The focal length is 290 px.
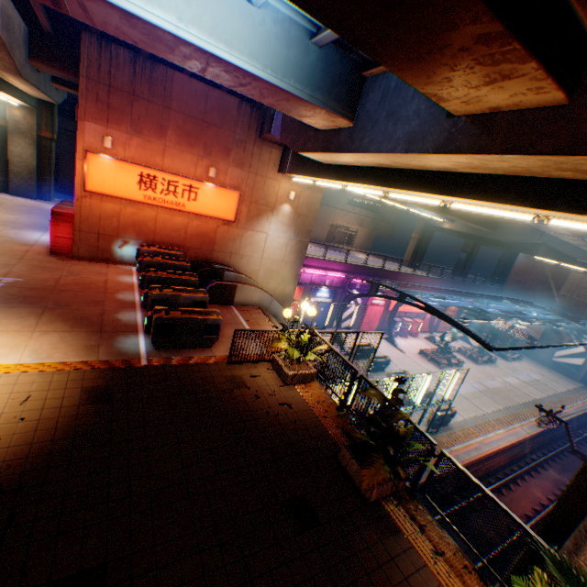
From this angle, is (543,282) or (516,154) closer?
(516,154)

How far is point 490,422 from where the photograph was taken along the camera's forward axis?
21562 millimetres

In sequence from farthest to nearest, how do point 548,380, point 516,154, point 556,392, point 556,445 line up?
1. point 548,380
2. point 556,392
3. point 556,445
4. point 516,154

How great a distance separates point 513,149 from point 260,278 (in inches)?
571

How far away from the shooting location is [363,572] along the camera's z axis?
15.1ft

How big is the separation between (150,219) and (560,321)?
38.5 metres

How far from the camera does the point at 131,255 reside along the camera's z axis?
1446 cm

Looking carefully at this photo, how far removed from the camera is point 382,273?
97.2 feet

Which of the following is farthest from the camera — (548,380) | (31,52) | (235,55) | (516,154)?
(548,380)

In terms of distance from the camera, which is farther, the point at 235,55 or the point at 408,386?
the point at 408,386

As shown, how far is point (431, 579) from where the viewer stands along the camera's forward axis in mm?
4758

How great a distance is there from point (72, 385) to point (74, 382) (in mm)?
100

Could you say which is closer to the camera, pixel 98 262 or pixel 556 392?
pixel 98 262

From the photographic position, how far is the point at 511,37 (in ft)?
12.0

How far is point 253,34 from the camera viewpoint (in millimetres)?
6906

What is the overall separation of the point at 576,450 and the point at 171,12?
18162mm

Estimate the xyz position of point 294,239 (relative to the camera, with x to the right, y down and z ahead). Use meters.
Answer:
(0.09, -3.37, 18.42)

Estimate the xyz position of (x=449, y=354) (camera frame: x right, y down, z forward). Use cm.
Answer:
(1601, 624, 3005)

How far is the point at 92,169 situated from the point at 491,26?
555 inches

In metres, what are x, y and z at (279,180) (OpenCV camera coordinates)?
(-0.80, -6.36, 16.47)

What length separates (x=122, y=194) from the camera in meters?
13.2

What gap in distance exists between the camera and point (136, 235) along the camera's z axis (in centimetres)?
1421

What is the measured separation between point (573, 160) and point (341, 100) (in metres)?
6.00
